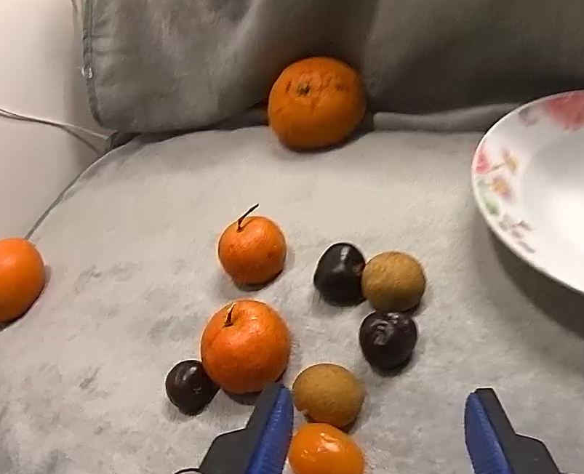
Okay, the spot at pixel (x=451, y=91) versus the spot at pixel (x=442, y=195): which one's closer to the camera?
the spot at pixel (x=442, y=195)
How far is the spot at pixel (x=220, y=187) from me, looking through this camera?
approx. 33.4 centimeters
Work out how far the spot at pixel (x=430, y=316) is from the camera's viewpoint.
approx. 18.6 centimeters
The spot at pixel (x=204, y=255) or the spot at pixel (x=233, y=47): which one is farther away from the camera?
the spot at pixel (x=233, y=47)
